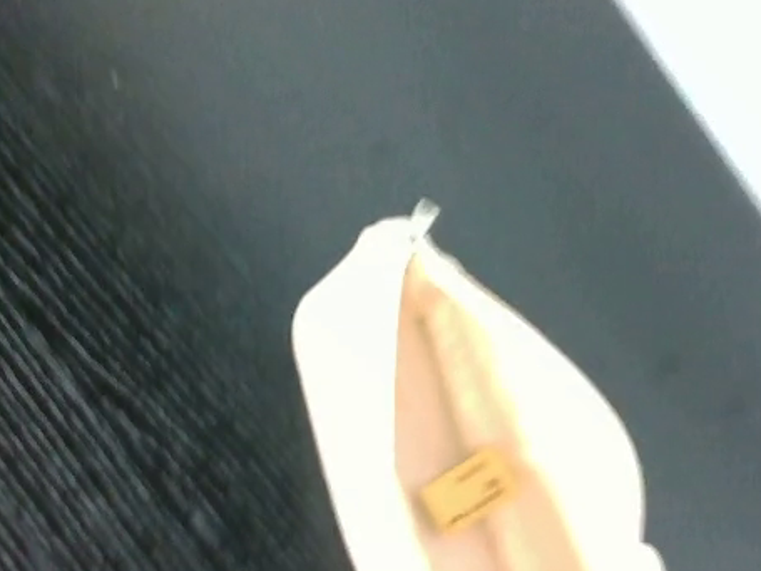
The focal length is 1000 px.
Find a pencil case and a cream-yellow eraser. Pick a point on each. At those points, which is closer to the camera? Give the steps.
Pencil case: at (350, 439), depth ≈ 34.8 cm
Cream-yellow eraser: at (469, 493), depth ≈ 40.1 cm
Compare the depths: 34.8 < 40.1
Answer: pencil case
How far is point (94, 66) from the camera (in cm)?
38.7
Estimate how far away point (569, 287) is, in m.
0.44
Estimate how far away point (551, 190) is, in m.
0.44
